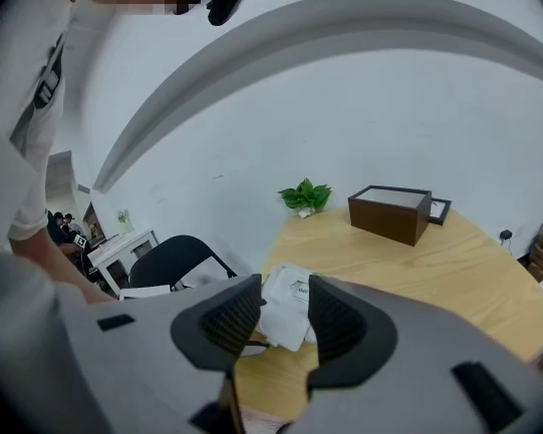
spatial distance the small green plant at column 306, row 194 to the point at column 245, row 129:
15.3 inches
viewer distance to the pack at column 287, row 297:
10.0 inches
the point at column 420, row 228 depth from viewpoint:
10.5 inches
